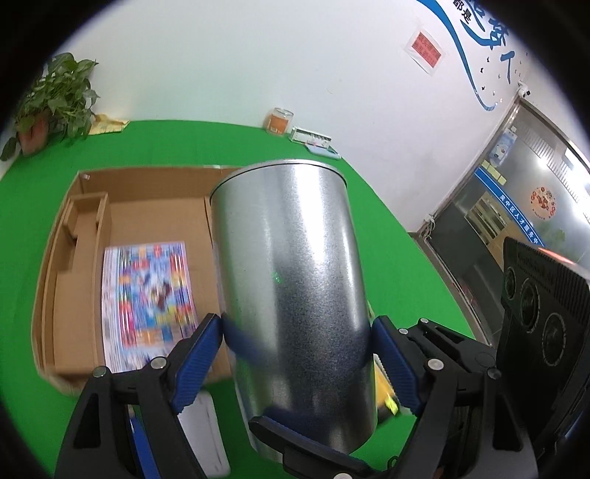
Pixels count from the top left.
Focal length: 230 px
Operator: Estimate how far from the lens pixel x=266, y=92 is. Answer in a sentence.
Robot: Pixel x=266, y=92 is at a depth of 0.719 metres.
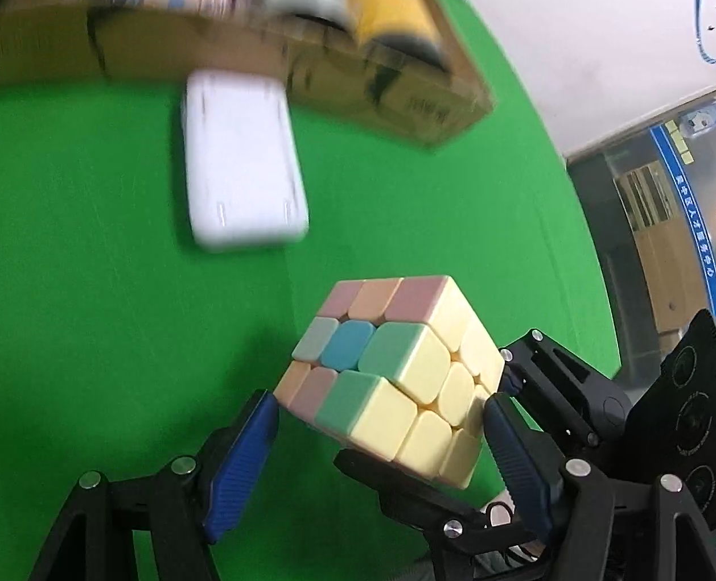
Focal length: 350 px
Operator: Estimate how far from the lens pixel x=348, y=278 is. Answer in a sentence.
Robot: Pixel x=348, y=278 is at a depth of 0.217 metres.
